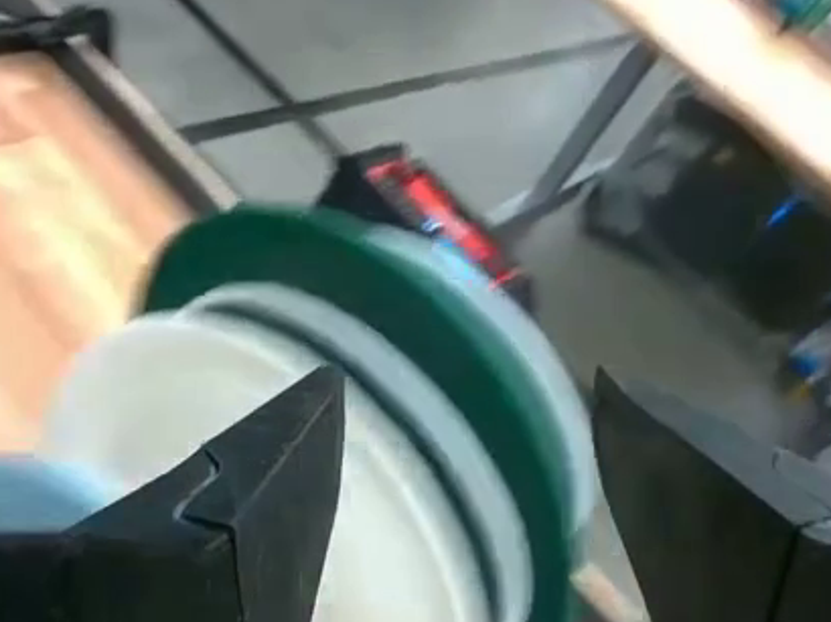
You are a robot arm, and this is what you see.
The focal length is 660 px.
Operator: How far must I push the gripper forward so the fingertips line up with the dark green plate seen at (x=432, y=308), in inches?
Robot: 4.6 inches
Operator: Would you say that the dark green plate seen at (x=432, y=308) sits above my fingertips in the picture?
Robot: yes
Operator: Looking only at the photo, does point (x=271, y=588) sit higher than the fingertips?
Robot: no
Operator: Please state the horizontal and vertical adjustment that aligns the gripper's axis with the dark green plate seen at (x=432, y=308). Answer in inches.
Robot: 0.4 inches to the left; 1.3 inches down
